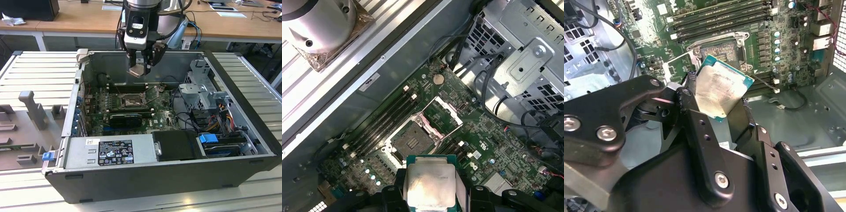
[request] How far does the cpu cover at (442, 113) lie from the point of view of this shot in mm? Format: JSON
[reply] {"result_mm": 319}
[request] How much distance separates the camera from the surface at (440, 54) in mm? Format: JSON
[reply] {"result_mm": 340}
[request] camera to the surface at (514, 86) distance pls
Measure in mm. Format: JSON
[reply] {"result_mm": 238}
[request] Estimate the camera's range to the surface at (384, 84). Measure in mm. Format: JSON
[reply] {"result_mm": 261}
